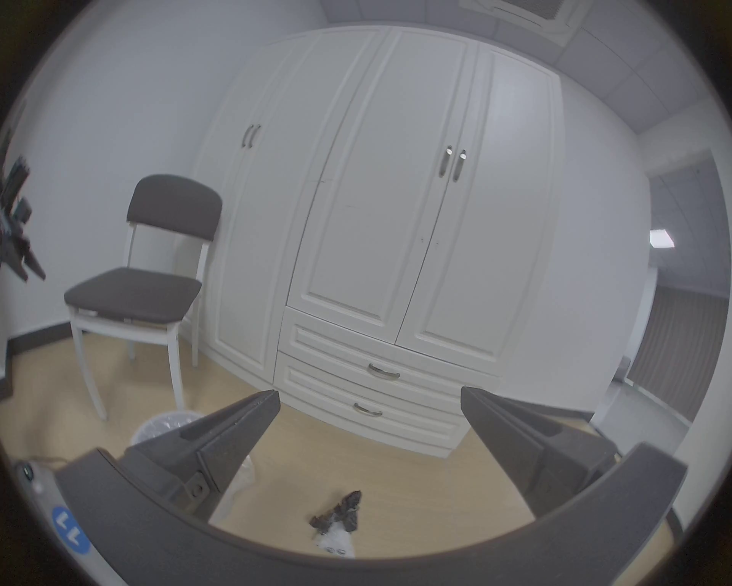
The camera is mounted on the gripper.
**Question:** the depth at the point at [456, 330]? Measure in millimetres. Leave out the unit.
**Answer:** 584

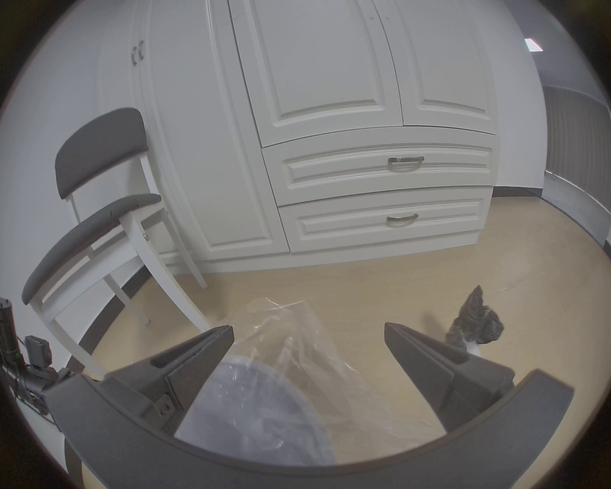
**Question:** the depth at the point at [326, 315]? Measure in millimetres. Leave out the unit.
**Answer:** 448

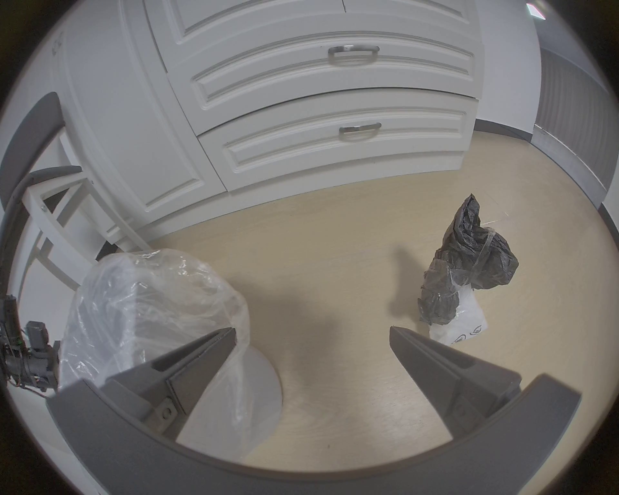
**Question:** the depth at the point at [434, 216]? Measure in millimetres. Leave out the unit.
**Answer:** 352

